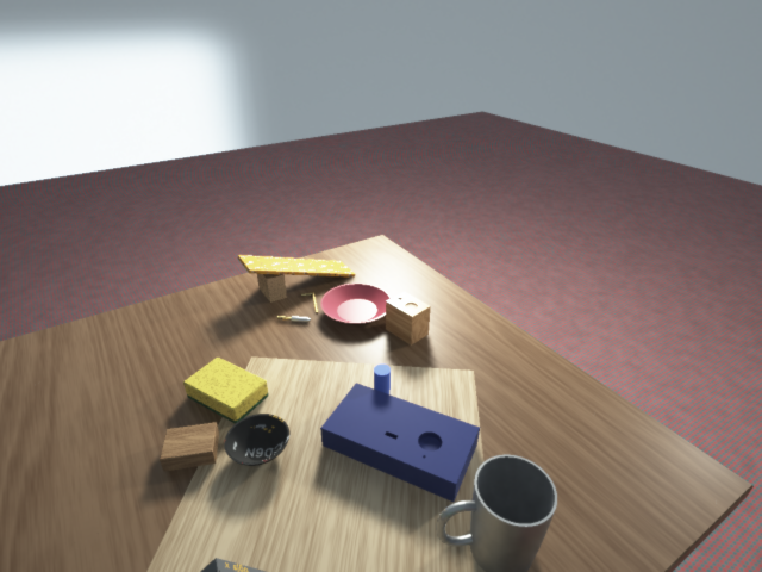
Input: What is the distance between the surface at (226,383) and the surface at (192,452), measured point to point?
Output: about 126 millimeters
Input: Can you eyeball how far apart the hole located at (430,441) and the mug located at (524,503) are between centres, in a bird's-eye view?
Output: about 144 millimeters
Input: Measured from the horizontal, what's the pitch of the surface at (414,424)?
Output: about 0 degrees
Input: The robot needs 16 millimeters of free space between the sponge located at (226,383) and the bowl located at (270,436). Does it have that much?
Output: yep
